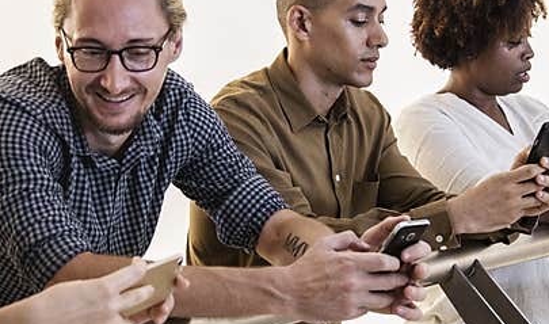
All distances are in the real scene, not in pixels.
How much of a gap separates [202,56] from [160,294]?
132 inches

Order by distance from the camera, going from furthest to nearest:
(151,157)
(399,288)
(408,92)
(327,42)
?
(408,92), (327,42), (151,157), (399,288)

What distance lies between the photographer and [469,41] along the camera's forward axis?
2.70 meters

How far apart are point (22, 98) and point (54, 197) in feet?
0.59

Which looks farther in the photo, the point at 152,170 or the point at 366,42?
the point at 366,42

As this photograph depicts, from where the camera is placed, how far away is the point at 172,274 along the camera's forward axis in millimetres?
1384

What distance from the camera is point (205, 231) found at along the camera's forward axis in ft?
7.83

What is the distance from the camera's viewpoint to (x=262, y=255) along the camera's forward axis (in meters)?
2.17

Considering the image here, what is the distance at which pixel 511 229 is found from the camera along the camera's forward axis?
2.03 m

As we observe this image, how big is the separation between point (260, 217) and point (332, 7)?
0.56 m

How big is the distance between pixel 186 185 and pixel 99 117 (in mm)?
316

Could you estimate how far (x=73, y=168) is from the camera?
1.94 meters

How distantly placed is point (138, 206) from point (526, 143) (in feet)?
3.49

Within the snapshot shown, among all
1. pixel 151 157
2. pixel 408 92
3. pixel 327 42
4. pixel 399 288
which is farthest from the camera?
pixel 408 92

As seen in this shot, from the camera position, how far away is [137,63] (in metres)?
1.93

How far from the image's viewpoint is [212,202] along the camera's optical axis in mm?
2197

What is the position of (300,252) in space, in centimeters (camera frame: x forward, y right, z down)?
(205, 4, 15)

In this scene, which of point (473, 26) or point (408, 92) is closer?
point (473, 26)

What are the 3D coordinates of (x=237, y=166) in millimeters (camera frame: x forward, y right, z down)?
(2188, -66, 7)

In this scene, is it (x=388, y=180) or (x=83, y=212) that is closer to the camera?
(x=83, y=212)

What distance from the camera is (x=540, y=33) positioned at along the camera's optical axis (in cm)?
574

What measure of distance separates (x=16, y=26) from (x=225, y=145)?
2244 millimetres

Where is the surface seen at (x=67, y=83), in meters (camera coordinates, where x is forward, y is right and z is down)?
(1.99, -0.34, -0.13)
